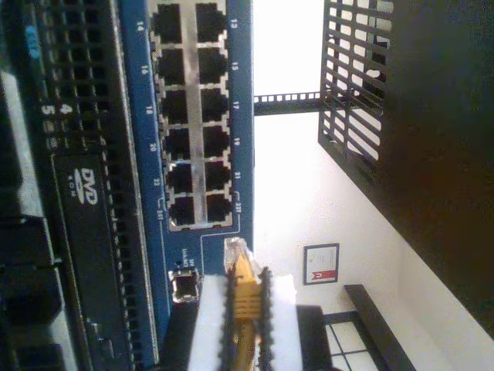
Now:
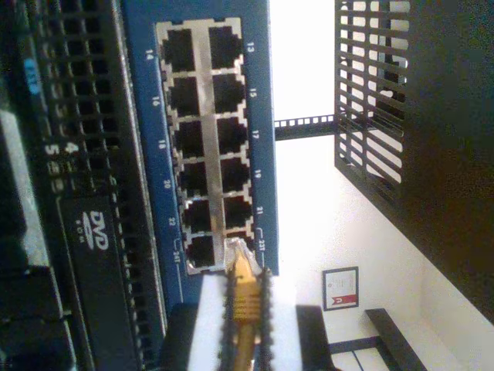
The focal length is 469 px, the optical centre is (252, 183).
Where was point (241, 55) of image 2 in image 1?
[224, 30]
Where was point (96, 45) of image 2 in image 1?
[92, 15]
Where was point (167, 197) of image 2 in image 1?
[152, 159]
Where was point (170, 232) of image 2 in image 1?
[155, 191]
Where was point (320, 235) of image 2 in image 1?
[304, 211]
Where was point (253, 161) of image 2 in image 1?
[233, 130]
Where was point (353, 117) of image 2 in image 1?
[339, 95]
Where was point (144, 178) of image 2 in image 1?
[132, 140]
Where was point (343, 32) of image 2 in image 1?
[332, 9]
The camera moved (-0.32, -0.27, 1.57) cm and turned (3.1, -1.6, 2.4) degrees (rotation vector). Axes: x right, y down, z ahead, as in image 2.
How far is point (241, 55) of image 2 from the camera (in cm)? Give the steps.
Match in image 1: (224, 30)
Lens distortion: small
With the camera's turn undone = (224, 30) rotated by (-3.1, 1.6, -2.4) degrees = (232, 59)
Parallax in x = 232 - 241 = -9 px, too small to triangulate
Estimated depth: about 14.6 cm
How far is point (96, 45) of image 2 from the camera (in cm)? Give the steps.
Match in image 1: (92, 15)
Lens distortion: small
With the camera's turn undone = (92, 15) rotated by (-3.1, 1.6, -2.4) degrees = (103, 51)
Parallax in x = 103 - 96 = 7 px, too small to triangulate
Estimated depth: about 13.0 cm
